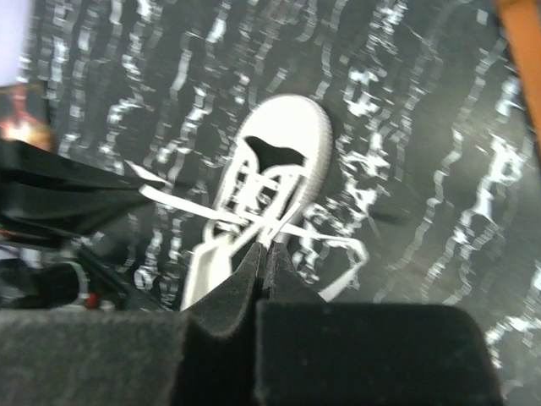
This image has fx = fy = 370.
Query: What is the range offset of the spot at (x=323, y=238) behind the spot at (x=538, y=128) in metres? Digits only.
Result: 0.116
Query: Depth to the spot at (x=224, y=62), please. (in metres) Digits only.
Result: 0.411
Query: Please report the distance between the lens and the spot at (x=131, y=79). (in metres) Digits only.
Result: 0.490
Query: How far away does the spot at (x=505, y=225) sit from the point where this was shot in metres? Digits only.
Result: 0.281
